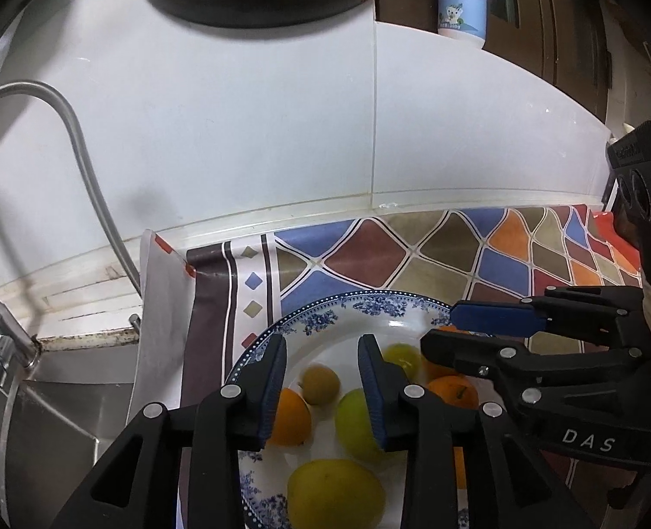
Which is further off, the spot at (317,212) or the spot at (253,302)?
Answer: the spot at (317,212)
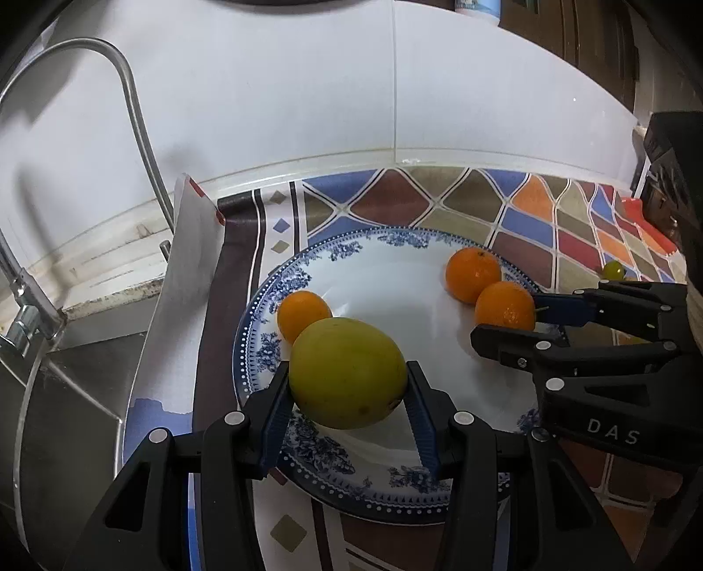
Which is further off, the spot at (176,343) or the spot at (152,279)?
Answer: the spot at (152,279)
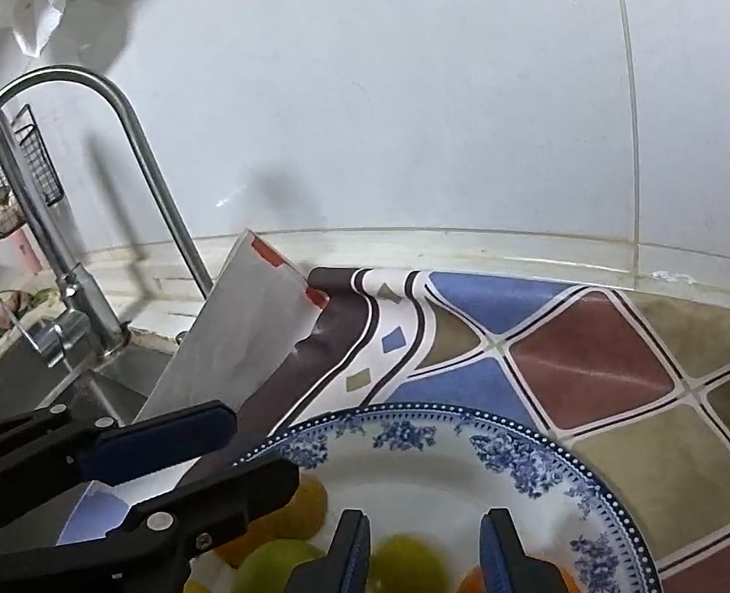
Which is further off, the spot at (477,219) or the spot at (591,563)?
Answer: the spot at (477,219)
